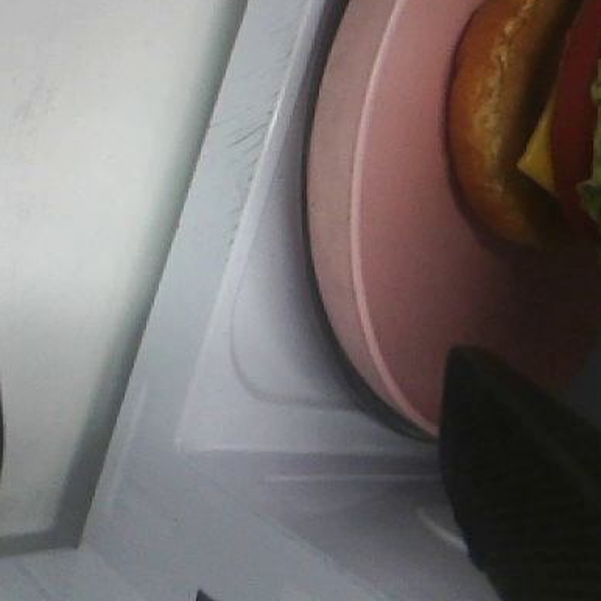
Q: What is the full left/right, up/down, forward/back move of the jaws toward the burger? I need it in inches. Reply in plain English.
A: The burger is 4.5 inches right, 0.5 inches up and 5.3 inches forward.
